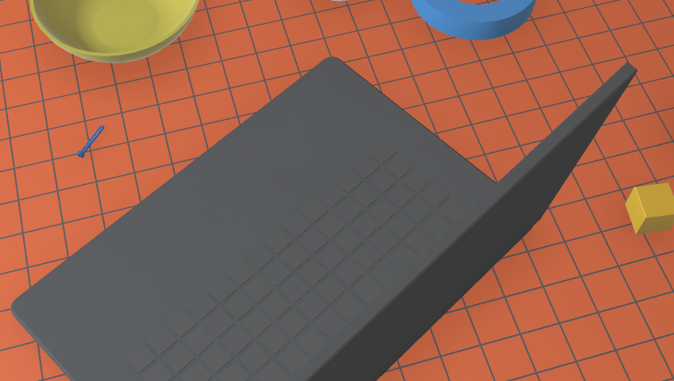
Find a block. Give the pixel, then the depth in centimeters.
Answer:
(651, 208), 71.1 centimeters

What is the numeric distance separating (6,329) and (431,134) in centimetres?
36.0

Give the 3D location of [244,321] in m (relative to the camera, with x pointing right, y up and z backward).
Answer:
(-0.067, -0.095, -0.678)

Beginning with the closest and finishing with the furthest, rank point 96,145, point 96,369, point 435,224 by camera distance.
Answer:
point 96,369 → point 435,224 → point 96,145

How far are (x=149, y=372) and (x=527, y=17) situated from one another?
45.1cm

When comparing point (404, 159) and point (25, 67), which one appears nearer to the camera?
point (404, 159)

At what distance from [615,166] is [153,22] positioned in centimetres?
41.6

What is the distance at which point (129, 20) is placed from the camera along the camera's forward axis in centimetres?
83.5

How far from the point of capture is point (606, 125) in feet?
2.57

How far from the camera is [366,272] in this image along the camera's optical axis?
27.55 inches

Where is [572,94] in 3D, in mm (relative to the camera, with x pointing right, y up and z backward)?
(201, 82, -800)

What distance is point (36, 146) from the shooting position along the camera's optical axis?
771mm

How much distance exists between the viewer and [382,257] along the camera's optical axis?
0.71 metres

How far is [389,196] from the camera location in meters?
0.73

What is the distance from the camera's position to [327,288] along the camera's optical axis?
2.270ft

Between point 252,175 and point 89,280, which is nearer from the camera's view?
point 89,280

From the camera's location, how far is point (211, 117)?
0.79m
